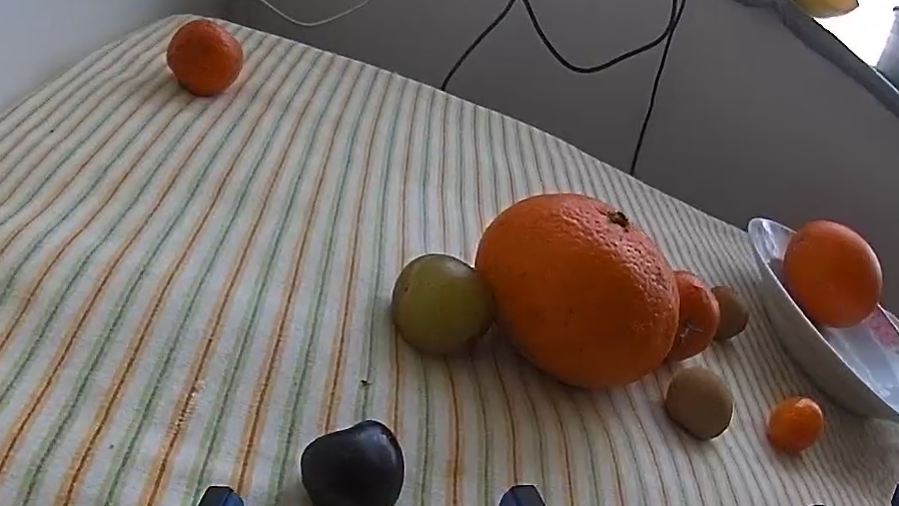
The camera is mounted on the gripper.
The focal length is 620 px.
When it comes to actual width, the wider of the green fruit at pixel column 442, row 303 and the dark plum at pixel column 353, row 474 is the green fruit.
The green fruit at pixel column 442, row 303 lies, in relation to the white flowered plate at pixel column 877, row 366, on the left side of it in the image.
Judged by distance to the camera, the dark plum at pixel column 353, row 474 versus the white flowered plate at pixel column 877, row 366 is closer.
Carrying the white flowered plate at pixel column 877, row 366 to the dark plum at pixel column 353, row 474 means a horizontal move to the left in the frame.
